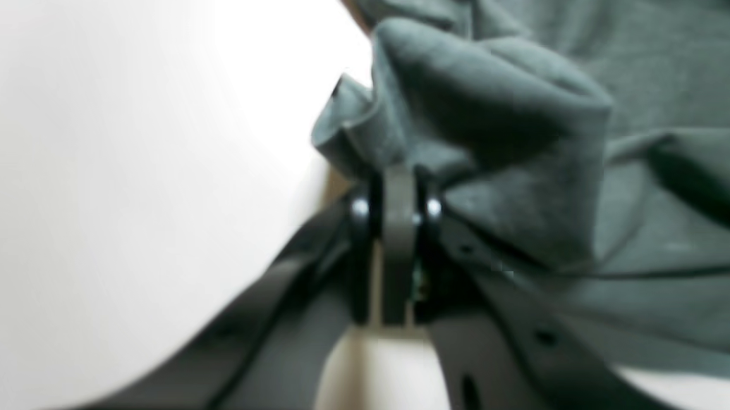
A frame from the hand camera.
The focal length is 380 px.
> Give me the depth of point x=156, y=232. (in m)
~0.176 m
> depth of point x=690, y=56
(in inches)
~6.6 in
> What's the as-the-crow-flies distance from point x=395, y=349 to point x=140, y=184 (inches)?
~5.4 in
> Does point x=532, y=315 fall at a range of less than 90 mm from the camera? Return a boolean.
true
